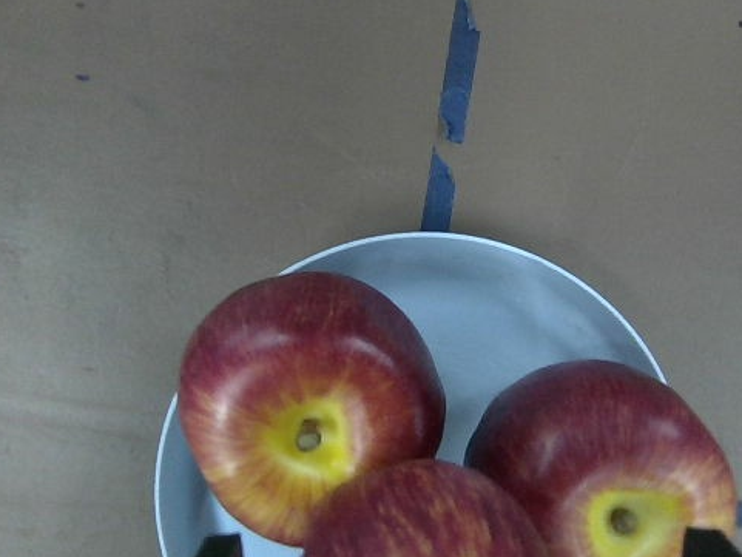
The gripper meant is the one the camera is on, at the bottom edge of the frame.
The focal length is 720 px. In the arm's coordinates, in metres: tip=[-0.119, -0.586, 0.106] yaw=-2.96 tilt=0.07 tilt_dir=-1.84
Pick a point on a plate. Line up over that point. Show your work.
Plate: at (497, 312)
Going straight down, the gripper lands at: (458, 548)
Error right in the picture ~ 0.023 m
Error up in the picture ~ 0.045 m
Picture right, in the arm's axes = (cos(yaw), sin(yaw)) = (cos(-2.96), sin(-2.96)) = (-0.984, -0.181)
Picture up, in the arm's axes = (-sin(yaw), cos(yaw)) = (0.181, -0.984)
Move = error right * picture right + error up * picture up = 0.023 * (-0.984, -0.181) + 0.045 * (0.181, -0.984) = (-0.014, -0.048) m
Target = tip + move = (-0.119, -0.586) + (-0.014, -0.048) = (-0.133, -0.634) m
Length of the move = sqrt((-0.014)**2 + (-0.048)**2) = 0.050 m
Lined up before the move (within 0.02 m)? 0.050 >= 0.02, so no
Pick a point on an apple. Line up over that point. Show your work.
Apple: at (312, 389)
Going straight down, the gripper lands at: (458, 548)
Error right in the picture ~ -0.035 m
Error up in the picture ~ 0.031 m
Picture right, in the arm's axes = (cos(yaw), sin(yaw)) = (cos(-2.96), sin(-2.96)) = (-0.984, -0.181)
Picture up, in the arm's axes = (-sin(yaw), cos(yaw)) = (0.181, -0.984)
Move = error right * picture right + error up * picture up = -0.035 * (-0.984, -0.181) + 0.031 * (0.181, -0.984) = (0.040, -0.024) m
Target = tip + move = (-0.119, -0.586) + (0.040, -0.024) = (-0.079, -0.610) m
Length of the move = sqrt(0.040**2 + (-0.024)**2) = 0.047 m
Lined up before the move (within 0.02 m)? 0.047 >= 0.02, so no
